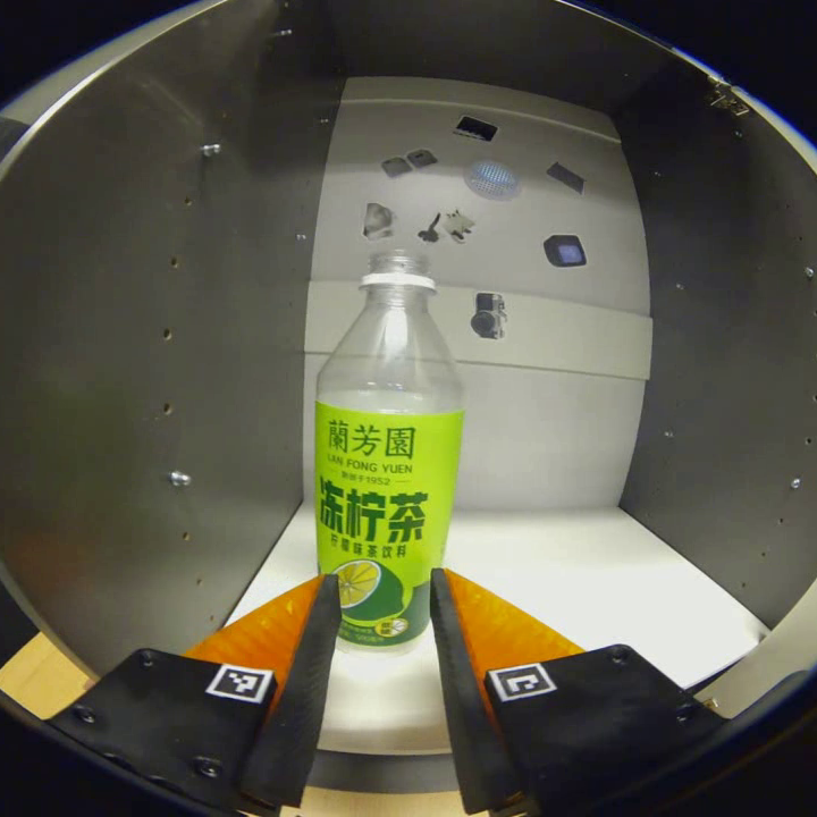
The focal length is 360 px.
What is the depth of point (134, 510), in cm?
10.4
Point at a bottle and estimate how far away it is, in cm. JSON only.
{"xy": [388, 387], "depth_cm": 12.6}
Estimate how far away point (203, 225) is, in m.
0.126
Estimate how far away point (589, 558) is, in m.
0.254
